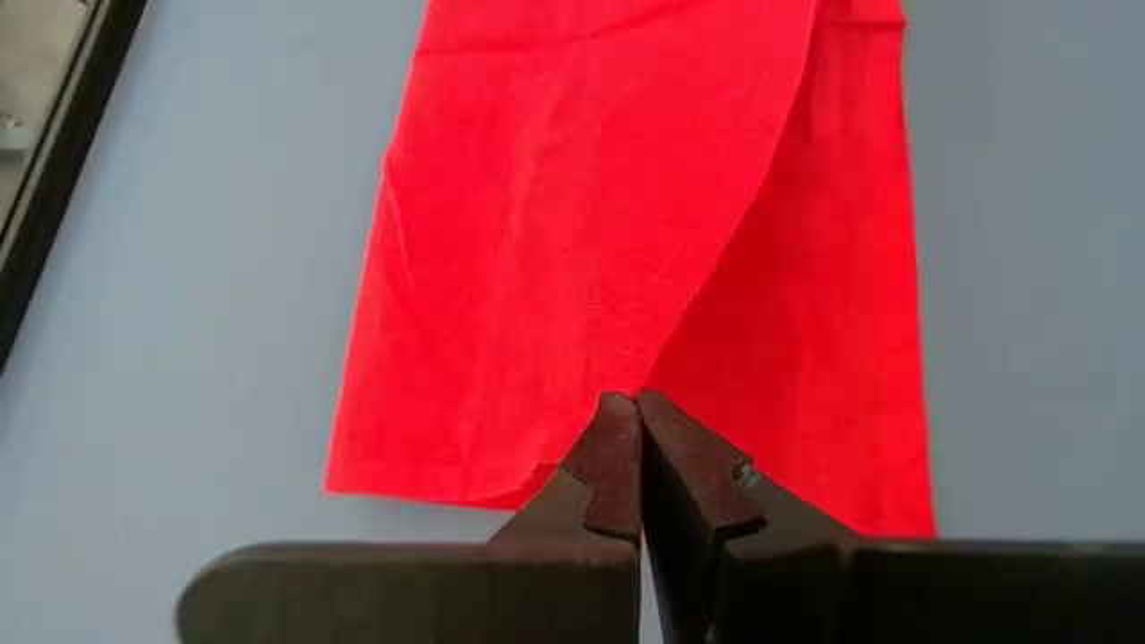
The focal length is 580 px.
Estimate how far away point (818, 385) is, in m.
0.237
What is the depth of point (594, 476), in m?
0.071
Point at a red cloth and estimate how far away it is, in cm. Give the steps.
Position in the image: (641, 233)
Edge pixels: (365, 267), (915, 267)
Span in pixels = 915 − 365 = 550 px
Real span ≈ 25.2 cm
Depth = focal length × real span / span in pixels = 580 × 25.2 / 550 = 26.6 cm
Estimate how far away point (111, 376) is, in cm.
31.3
